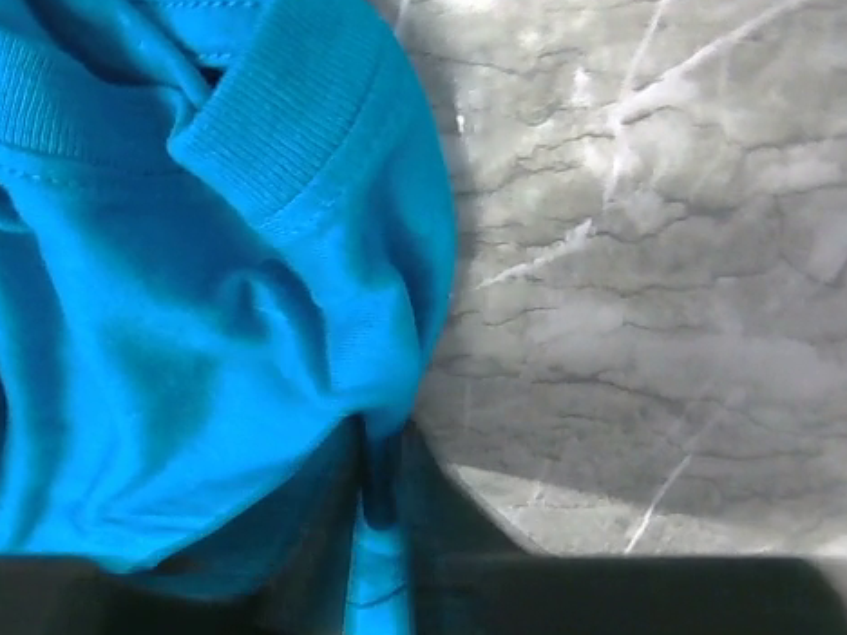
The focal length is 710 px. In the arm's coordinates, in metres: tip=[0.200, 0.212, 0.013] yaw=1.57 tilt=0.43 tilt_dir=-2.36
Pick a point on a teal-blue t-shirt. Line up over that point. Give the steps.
Teal-blue t-shirt: pixel (133, 208)
Where the gripper would land: (382, 425)
Error right in the picture ≈ -0.036 m
Error up in the picture ≈ 0.052 m
Picture right, in the arm's axes = (cos(yaw), sin(yaw)) = (cos(1.57), sin(1.57)) = (0.001, 1.000)
Picture up, in the arm's axes = (-sin(yaw), cos(yaw)) = (-1.000, 0.001)
Move = error right × picture right + error up × picture up = -0.036 × (0.001, 1.000) + 0.052 × (-1.000, 0.001) = (-0.052, -0.036) m
New position = tip + move = (0.200, 0.212) + (-0.052, -0.036) = (0.148, 0.176) m
Length of the move = √((-0.052)² + (-0.036)²) = 0.063 m
Lined up already (within 0.02 m)? 0.063 ≥ 0.02, so no
